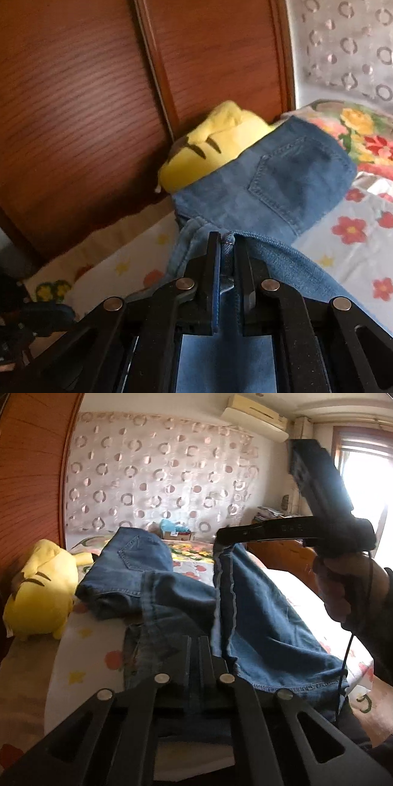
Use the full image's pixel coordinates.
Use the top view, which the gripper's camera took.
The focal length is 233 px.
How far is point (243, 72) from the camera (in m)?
0.961
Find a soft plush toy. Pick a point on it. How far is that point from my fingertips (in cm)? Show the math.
Where the fingertips would meet: pixel (226, 241), depth ≈ 12.9 cm
Soft plush toy: pixel (208, 147), depth ≈ 66.3 cm
Forward = object depth - fingertip depth = 66.3 - 12.9 = 53.4 cm
Right of the fingertips ≈ -4.6 cm
Down from the fingertips ≈ -12.4 cm
Total distance = √(forward² + right² + down²) = √(53.4² + (-4.6)² + (-12.4)²) = 55.0 cm
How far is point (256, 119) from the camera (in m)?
0.735
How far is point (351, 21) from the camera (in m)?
1.327
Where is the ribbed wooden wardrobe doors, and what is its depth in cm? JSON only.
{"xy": [80, 79], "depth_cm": 57.4}
